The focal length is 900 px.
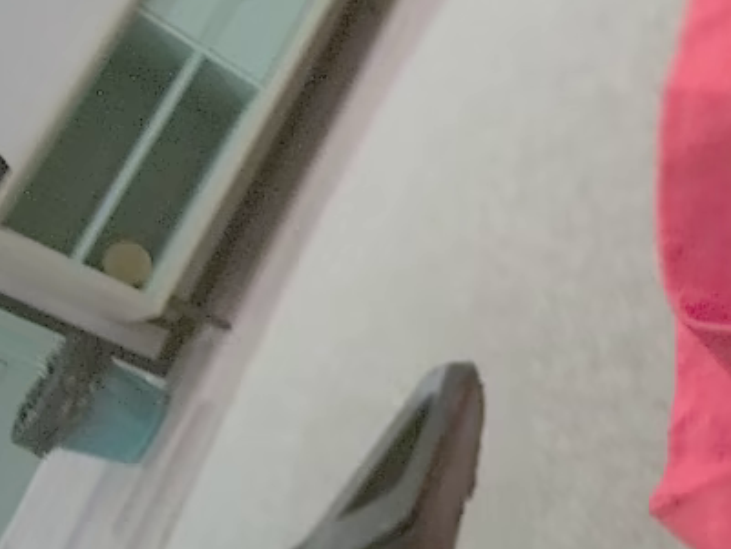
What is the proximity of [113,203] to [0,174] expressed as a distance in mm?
220

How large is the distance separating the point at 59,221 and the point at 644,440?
2.077m

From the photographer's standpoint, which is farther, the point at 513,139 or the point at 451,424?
the point at 513,139

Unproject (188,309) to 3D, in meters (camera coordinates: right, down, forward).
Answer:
(-0.372, 0.080, 2.211)

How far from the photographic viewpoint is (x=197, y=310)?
2217 mm

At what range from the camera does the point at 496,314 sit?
10.32 inches

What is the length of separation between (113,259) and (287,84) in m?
0.545

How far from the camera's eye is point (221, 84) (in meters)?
2.260

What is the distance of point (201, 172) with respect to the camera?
2.275m

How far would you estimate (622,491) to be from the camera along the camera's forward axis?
17.7 centimetres

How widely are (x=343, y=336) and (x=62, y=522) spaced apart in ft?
7.242

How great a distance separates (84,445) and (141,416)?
12.1 cm

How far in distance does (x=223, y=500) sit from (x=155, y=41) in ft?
6.221

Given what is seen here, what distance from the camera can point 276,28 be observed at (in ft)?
7.423

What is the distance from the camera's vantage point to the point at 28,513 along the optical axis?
2.734 metres

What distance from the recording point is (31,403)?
2180 millimetres

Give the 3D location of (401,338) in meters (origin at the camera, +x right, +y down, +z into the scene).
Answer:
(0.013, 0.022, 0.321)

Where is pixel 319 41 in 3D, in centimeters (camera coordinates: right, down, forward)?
(-10.2, -59.1, 245.3)

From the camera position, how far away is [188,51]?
2.206 meters
